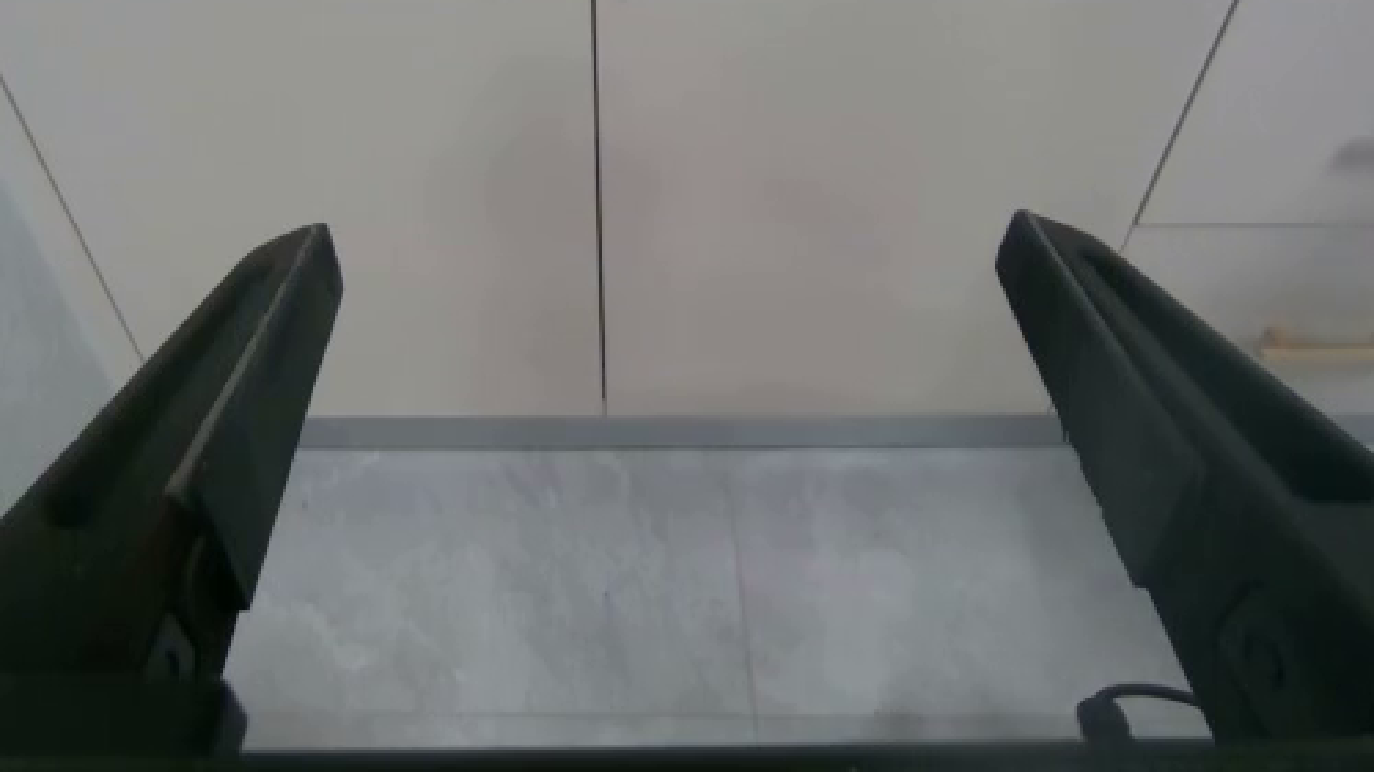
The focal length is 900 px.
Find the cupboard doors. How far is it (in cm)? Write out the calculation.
Location: (886, 86)
Endpoints: (603, 98), (1188, 98)
Size in the image = 1188 − 603 = 585 px
Actual size ≈ 40.4 cm
Distance from the camera = focal length × actual size / size in the image = 900 × 40.4 / 585 = 62.2 cm
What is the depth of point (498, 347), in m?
0.783
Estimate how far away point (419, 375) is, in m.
0.808
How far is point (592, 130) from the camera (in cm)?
63.3
